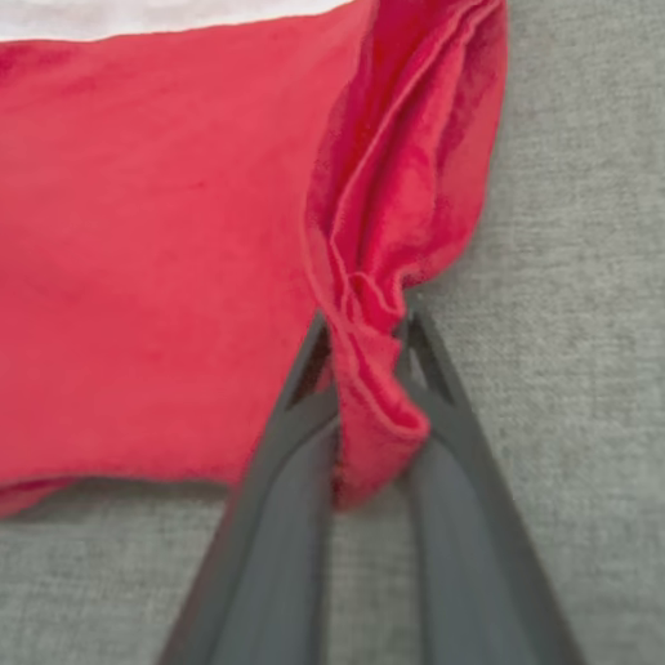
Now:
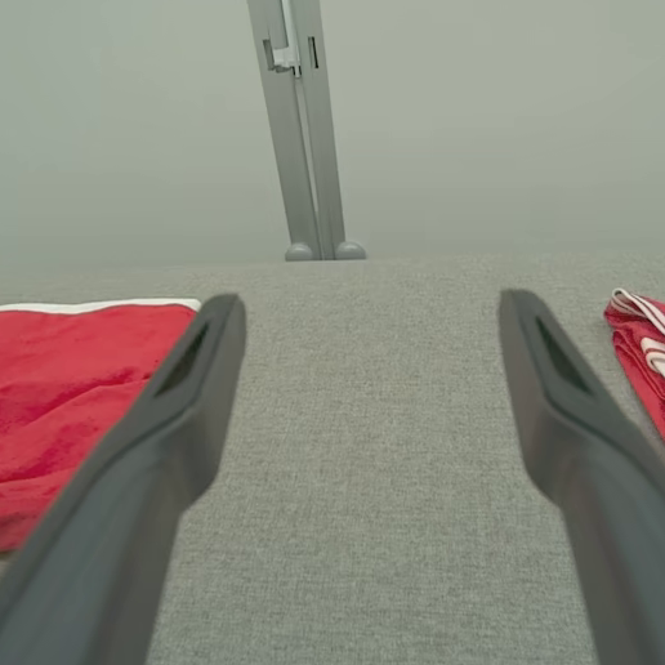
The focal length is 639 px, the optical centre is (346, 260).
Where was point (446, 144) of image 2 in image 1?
out of view
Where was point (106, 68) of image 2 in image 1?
out of view
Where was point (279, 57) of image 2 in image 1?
out of view
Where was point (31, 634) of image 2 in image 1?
on the gripper
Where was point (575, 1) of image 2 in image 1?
out of view
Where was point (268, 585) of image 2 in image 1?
out of view
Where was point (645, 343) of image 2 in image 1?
out of view
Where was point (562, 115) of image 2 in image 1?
out of view
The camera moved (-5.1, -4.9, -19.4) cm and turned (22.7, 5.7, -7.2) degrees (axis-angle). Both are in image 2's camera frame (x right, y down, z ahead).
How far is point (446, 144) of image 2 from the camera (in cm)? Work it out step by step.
In image 1: out of view, so can't triangulate
Depth: about 75.5 cm
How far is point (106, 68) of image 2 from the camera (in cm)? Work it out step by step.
In image 1: out of view, so can't triangulate
Depth: about 77.2 cm
